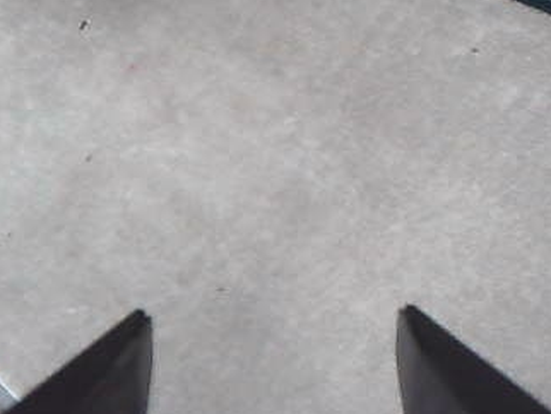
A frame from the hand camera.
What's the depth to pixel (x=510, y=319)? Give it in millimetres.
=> about 278mm
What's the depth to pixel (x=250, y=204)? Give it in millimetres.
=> about 324mm
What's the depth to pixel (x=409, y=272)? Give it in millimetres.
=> about 294mm
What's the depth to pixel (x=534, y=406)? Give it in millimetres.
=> about 92mm
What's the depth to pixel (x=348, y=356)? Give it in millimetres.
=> about 291mm
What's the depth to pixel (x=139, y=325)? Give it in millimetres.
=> about 116mm
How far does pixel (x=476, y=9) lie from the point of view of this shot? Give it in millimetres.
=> about 322mm
